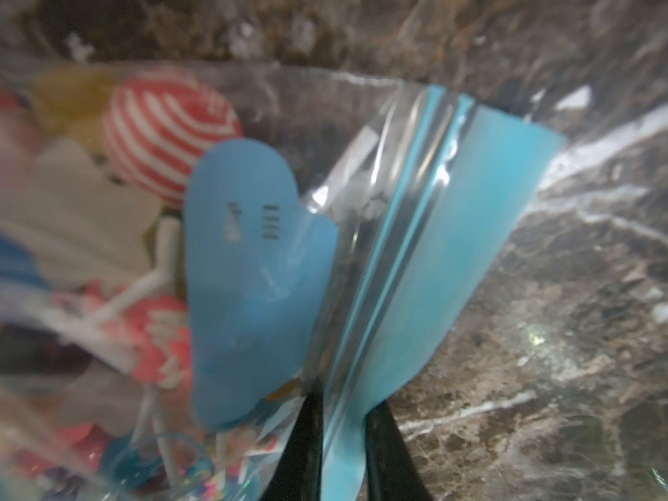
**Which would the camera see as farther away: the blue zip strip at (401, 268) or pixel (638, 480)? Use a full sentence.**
Depth comparison of the blue zip strip at (401, 268) and pixel (638, 480): the farther is pixel (638, 480).

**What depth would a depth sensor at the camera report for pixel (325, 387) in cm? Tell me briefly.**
The image puts pixel (325, 387) at a depth of 8.8 cm.

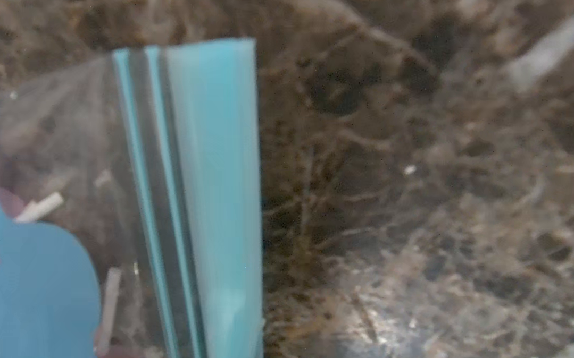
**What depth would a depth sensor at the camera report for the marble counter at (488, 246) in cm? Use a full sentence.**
The image puts the marble counter at (488, 246) at a depth of 8.2 cm.

